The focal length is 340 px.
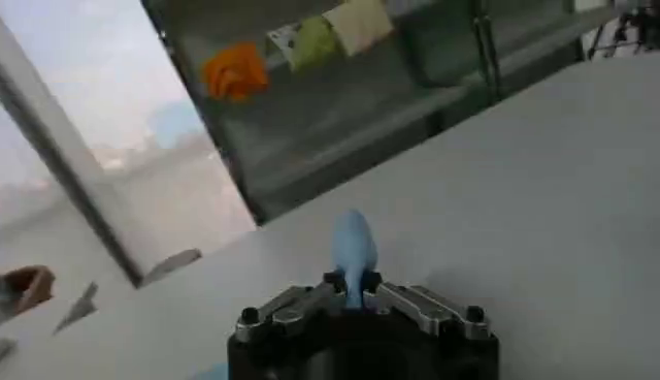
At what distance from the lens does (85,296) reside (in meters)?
0.682

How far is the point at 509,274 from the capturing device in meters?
0.297

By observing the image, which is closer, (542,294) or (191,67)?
(542,294)

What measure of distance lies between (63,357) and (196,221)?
1237 millimetres

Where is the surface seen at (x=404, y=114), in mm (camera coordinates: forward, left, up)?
(1251, -271, 295)

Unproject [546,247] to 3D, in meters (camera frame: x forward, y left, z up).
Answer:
(0.309, -0.197, -0.048)

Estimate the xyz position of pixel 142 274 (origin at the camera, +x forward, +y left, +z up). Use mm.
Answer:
(1688, 941, -398)

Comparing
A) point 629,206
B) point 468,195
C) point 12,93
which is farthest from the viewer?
point 12,93

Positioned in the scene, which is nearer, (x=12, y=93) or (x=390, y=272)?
(x=390, y=272)

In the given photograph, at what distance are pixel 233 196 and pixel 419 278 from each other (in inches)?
57.89

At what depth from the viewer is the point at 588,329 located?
227 mm

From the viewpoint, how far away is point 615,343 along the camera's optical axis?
213 mm

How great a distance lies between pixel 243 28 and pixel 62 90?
0.807 meters

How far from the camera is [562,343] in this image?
226 millimetres

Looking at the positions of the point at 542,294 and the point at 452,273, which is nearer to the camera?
the point at 542,294

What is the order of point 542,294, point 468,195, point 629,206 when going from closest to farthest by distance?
1. point 542,294
2. point 629,206
3. point 468,195

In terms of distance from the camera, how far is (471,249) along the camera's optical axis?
0.347 meters

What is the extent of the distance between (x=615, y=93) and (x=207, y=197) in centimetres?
154.9

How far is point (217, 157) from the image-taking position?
5.295ft

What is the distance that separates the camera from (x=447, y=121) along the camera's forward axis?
5.291 feet

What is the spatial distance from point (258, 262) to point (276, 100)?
108.1cm

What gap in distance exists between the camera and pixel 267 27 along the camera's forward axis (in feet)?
4.582

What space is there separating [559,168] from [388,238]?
0.226m
